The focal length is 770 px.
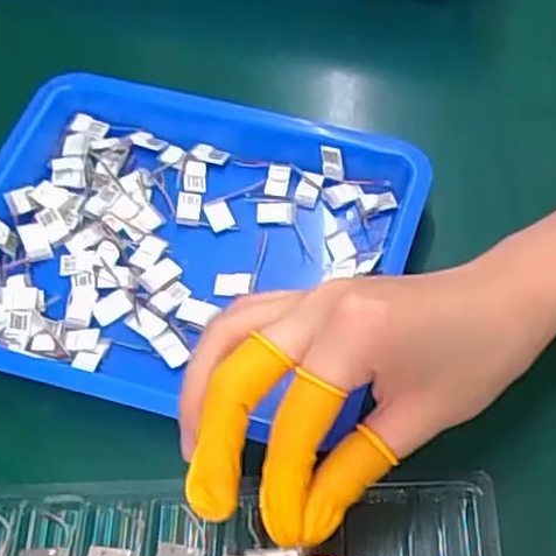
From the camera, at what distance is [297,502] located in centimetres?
25.6

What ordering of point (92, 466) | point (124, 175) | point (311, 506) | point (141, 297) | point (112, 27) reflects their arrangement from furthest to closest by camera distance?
point (112, 27) > point (124, 175) > point (141, 297) > point (92, 466) > point (311, 506)

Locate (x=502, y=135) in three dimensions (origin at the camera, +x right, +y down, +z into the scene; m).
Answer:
(0.125, -0.079, 0.427)

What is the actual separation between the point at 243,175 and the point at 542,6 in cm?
22.0

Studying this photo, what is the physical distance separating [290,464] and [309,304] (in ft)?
0.18

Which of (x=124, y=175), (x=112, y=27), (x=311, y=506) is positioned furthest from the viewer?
(x=112, y=27)

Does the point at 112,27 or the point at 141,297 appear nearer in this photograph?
the point at 141,297

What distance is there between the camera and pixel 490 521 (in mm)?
322

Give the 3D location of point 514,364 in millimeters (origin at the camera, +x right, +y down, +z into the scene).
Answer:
(86, 31, 272)

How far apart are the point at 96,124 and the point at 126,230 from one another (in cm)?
7.2

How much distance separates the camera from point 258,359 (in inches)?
10.21

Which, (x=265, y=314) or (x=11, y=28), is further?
(x=11, y=28)

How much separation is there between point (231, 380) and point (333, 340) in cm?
3.8

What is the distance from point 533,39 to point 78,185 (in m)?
0.28

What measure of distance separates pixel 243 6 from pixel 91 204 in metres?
0.19

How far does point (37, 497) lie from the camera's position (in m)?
0.34

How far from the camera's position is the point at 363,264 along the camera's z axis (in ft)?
1.26

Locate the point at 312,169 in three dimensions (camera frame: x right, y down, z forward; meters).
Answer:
(0.019, -0.057, 0.419)

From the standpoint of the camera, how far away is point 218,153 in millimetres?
433

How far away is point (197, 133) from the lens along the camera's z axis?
1.429ft

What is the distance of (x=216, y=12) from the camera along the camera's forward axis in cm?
53.5

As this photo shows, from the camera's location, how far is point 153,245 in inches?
15.91

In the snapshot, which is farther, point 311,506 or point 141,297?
point 141,297
